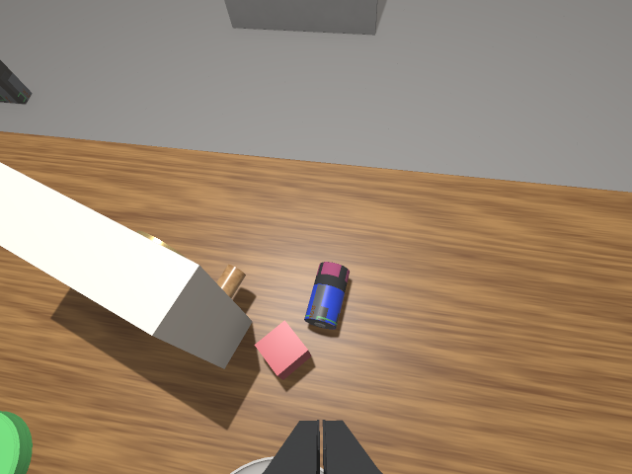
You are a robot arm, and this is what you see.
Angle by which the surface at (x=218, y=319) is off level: 90°
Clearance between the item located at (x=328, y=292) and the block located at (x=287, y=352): 1.6 cm
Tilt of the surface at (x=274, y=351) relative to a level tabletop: 0°
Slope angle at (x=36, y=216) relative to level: 0°
